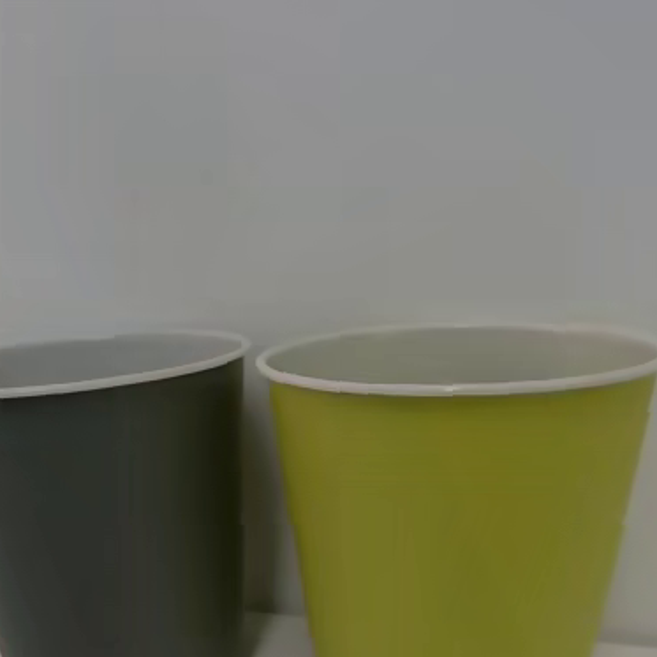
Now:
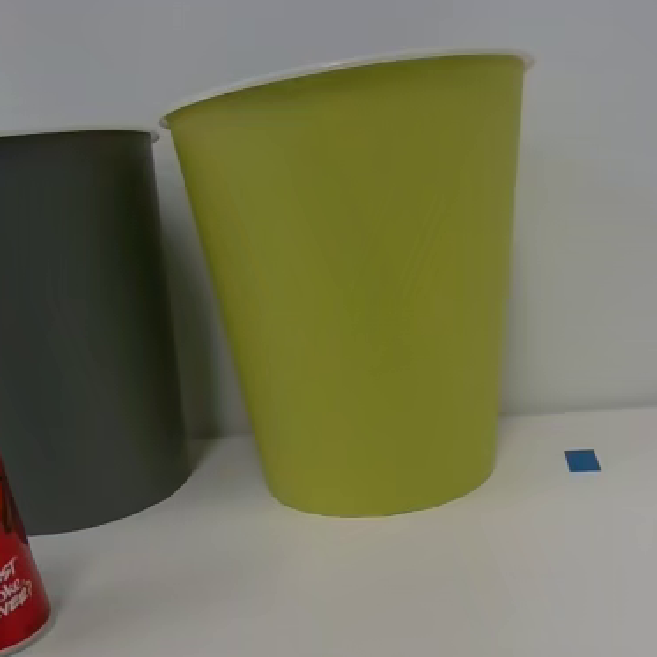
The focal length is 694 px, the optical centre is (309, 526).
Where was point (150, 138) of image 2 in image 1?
[243, 357]
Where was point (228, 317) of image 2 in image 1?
[305, 567]
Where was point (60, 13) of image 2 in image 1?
[163, 198]
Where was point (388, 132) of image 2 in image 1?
[511, 452]
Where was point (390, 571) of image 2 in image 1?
out of view
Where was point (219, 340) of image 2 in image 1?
[287, 522]
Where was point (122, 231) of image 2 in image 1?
[202, 461]
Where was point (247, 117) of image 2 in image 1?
[355, 415]
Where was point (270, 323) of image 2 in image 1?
[352, 596]
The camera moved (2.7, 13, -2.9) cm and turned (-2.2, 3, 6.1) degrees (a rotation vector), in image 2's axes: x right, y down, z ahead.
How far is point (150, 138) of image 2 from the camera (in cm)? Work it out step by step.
Match in image 1: (243, 357)
Lens distortion: small
Corrected for the turn = (243, 357) rotated by (2.2, -3, -6.1) degrees = (186, 337)
Shift in y = 337 − 138 = 199 px
Pixels from centre = 337 − 526 = -189 px
Depth = (focal length × move down − pixels from centre × move ahead) / shift = (694 × 13 − (-189) × (-2.9)) / 199 = (9022 − 548.1) / 199 = 8473.9 / 199 = 42.6 cm
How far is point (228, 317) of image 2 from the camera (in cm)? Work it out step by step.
Match in image 1: (305, 567)
Lens distortion: small
Corrected for the turn = (305, 567) rotated by (2.2, -3, -6.1) degrees = (272, 543)
Shift in y = 543 − 317 = 226 px
Pixels from centre = 543 − 526 = 17 px
Depth = (focal length × move down − pixels from centre × move ahead) / shift = (694 × 13 − 17 × (-2.9)) / 226 = (9022 − (-49.3)) / 226 = 9071.3 / 226 = 40.1 cm
